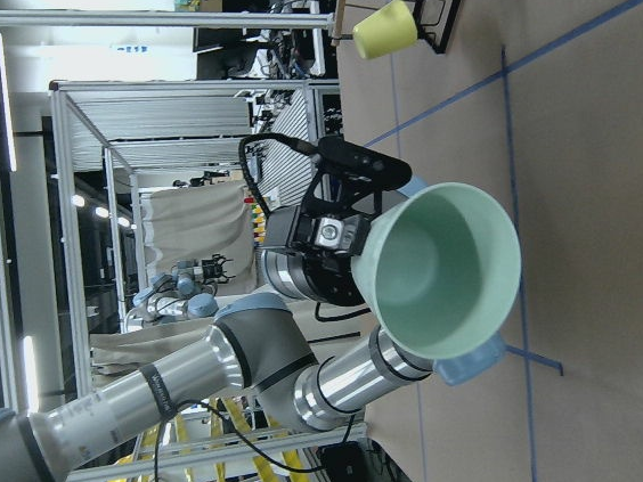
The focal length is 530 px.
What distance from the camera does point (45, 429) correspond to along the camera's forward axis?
0.609 metres

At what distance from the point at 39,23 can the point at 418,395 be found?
1.283m

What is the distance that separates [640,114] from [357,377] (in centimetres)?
39.4

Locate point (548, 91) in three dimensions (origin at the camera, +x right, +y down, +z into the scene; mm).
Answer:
(279, -183, 646)

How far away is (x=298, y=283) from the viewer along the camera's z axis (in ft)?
1.554

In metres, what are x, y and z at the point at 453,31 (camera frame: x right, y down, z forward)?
(0.214, -0.341, 0.856)

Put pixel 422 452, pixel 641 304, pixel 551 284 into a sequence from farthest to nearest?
pixel 422 452 > pixel 551 284 > pixel 641 304

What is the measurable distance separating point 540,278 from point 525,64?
281mm

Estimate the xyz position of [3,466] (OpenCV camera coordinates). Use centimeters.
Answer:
(-34.8, 24.7, 57.5)

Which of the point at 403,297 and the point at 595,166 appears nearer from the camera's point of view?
the point at 403,297

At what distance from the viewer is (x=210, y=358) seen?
66.8 cm

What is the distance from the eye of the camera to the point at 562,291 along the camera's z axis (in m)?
0.655

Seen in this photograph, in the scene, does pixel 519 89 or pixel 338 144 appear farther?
pixel 519 89

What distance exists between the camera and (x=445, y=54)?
2.927ft

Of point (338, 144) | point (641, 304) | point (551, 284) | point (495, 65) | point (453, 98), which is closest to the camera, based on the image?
point (338, 144)

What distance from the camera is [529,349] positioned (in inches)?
28.85

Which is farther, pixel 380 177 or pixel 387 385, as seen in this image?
pixel 387 385

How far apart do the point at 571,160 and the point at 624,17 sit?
0.523 ft

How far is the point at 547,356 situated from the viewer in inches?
27.36

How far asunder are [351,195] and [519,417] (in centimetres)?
48.5

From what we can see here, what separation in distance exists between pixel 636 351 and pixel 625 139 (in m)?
0.220

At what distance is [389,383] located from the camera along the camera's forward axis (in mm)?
570

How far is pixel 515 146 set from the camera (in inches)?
28.48
